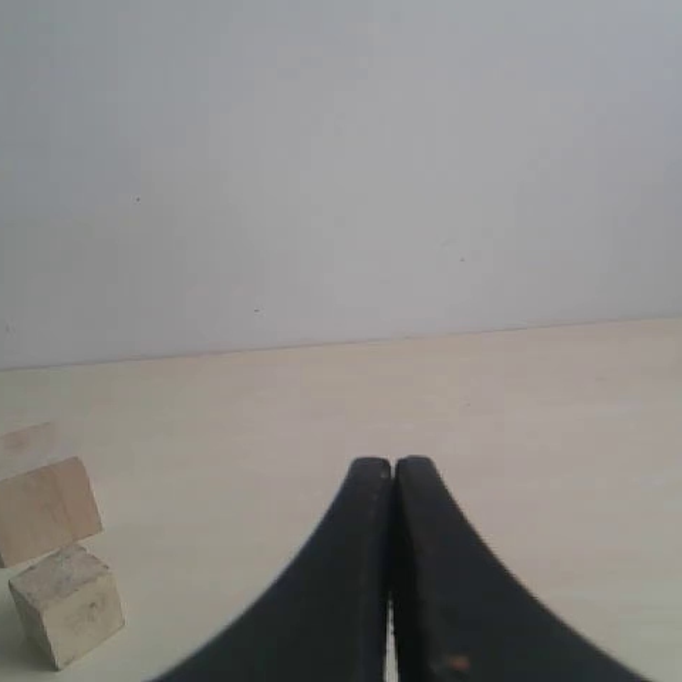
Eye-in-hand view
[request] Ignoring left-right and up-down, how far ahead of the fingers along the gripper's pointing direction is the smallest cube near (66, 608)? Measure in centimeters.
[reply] 18.5 centimeters in the pointing direction.
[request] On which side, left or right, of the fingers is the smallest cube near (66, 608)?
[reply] Left, no doubt.
